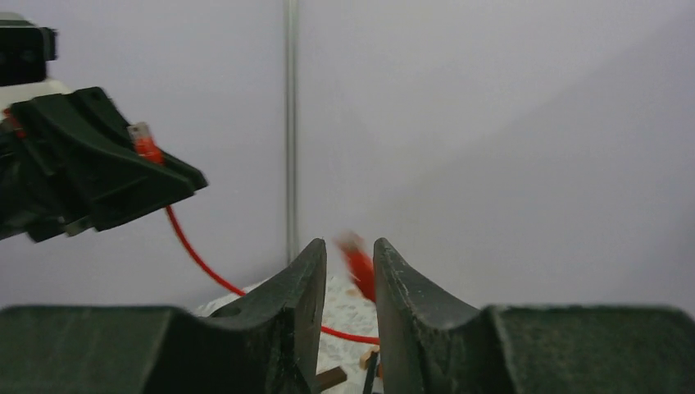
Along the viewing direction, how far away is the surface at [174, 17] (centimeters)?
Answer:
Roughly 78.0 centimeters.
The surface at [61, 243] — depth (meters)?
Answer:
Somewhere near 0.708 meters.
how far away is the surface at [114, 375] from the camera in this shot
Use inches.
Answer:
Roughly 1.2 inches from the viewpoint.
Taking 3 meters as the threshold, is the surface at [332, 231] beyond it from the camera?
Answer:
No
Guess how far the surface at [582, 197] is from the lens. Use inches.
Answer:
Its depth is about 25.2 inches.
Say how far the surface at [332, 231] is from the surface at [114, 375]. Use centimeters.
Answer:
Somewhere around 104.6 centimeters.
